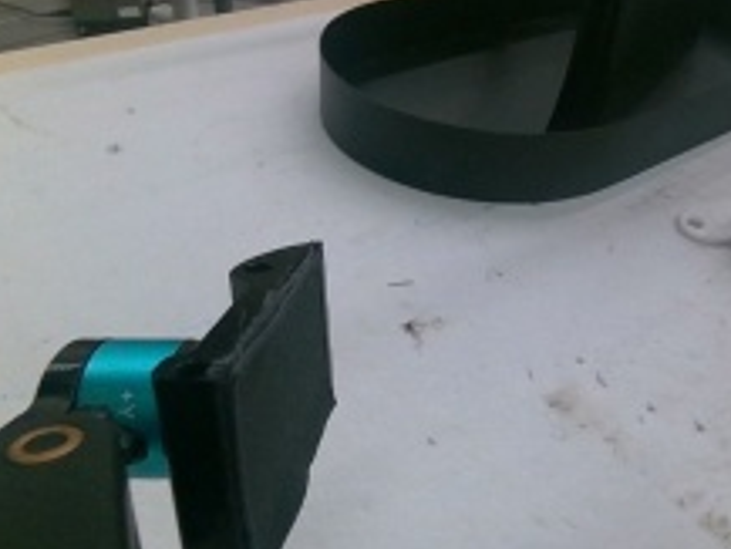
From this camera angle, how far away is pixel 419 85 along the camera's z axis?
36.3cm

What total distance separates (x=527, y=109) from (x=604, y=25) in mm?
76

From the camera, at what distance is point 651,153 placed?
0.979ft

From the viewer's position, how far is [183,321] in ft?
0.752

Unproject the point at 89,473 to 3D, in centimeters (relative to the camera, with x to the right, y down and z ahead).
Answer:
(-2.3, 1.7, 6.7)

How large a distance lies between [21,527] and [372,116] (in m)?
0.238

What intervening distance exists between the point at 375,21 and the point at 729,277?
0.704ft

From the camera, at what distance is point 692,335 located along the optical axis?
22.1 centimetres

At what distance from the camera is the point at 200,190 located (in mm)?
287

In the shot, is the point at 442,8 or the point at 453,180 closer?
the point at 453,180

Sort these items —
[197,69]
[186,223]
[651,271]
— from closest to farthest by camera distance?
[651,271] → [186,223] → [197,69]

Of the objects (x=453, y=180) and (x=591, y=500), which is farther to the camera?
(x=453, y=180)

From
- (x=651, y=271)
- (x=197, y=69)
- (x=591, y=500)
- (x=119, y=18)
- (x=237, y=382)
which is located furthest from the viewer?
(x=119, y=18)

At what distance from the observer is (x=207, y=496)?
0.255 ft

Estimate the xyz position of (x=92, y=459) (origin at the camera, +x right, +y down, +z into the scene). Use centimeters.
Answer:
(-2.4, 1.6, 6.9)

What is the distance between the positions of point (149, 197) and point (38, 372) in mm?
89

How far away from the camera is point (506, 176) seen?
27.3 centimetres

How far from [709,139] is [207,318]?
9.44 inches

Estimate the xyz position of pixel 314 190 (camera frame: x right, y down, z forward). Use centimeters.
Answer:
(-1.8, -3.2, 28.8)

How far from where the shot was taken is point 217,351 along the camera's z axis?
0.260ft

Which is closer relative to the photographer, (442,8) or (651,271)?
(651,271)

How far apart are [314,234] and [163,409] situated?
190 mm

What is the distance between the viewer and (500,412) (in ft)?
0.650
